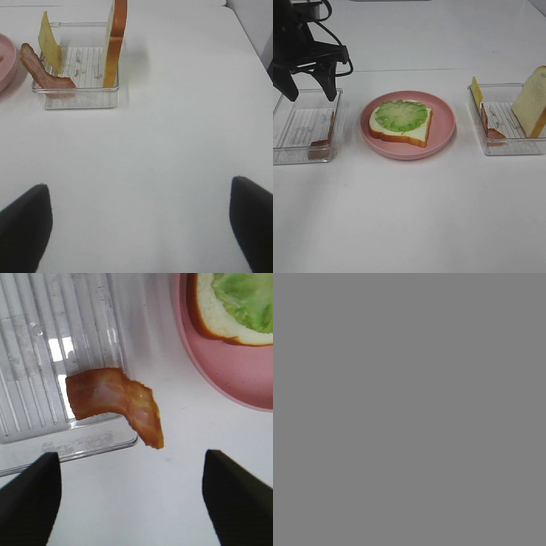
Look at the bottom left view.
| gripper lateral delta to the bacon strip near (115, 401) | Left: 1.1 cm. |
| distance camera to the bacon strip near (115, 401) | 24.7 cm. |
